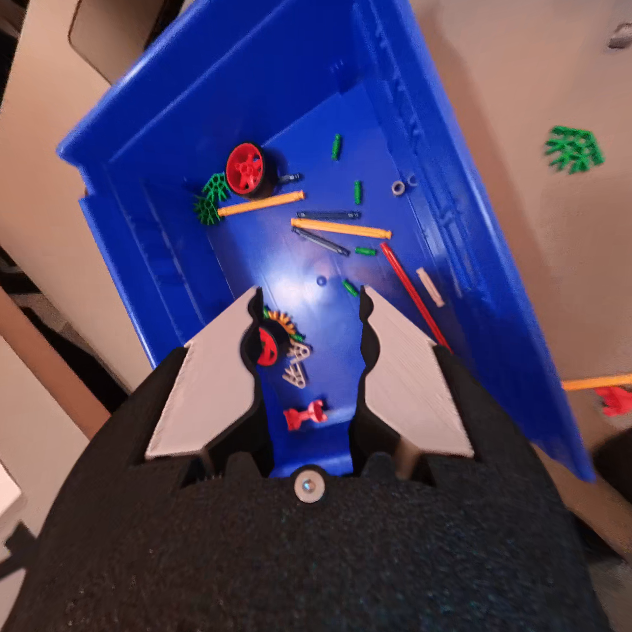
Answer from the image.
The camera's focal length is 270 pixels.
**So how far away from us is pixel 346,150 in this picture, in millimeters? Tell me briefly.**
From the viewpoint of this photo, pixel 346,150 is 217 mm away.

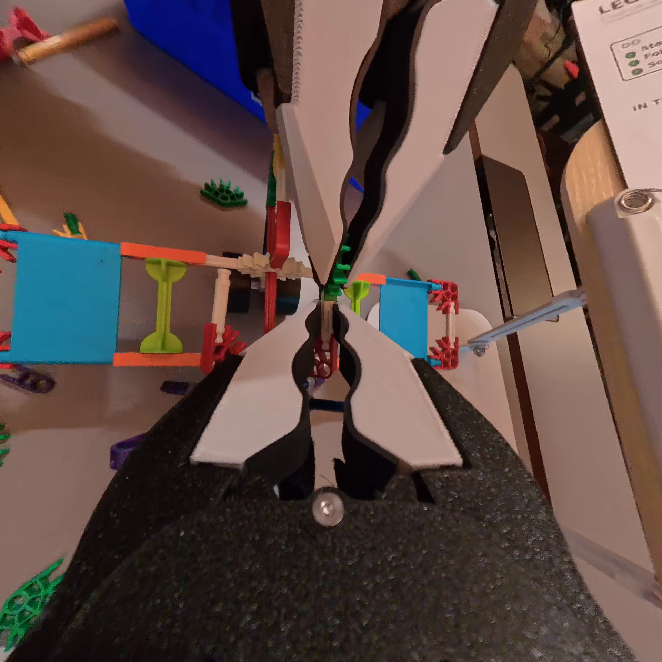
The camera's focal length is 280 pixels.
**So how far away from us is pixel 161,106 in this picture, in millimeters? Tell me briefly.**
From the viewpoint of this photo, pixel 161,106 is 241 mm away.

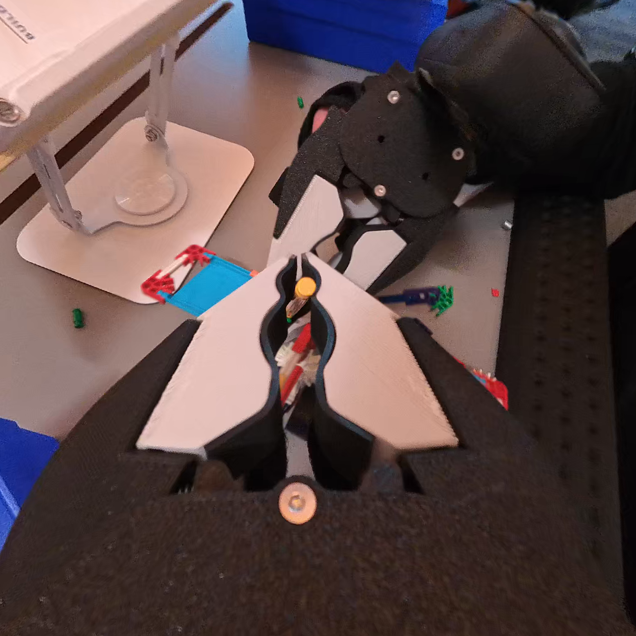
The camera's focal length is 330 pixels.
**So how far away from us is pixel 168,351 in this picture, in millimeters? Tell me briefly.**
From the viewpoint of this photo, pixel 168,351 is 84 mm away.

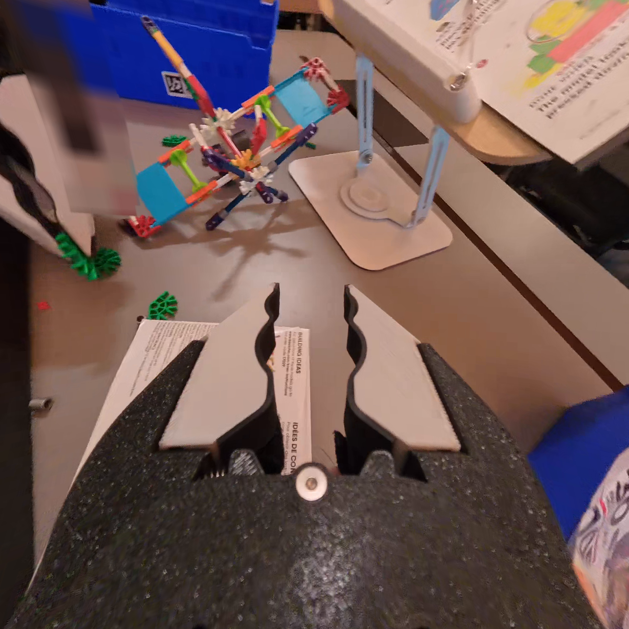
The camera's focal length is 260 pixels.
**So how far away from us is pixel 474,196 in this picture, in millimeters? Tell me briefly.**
From the viewpoint of this photo, pixel 474,196 is 431 mm away.

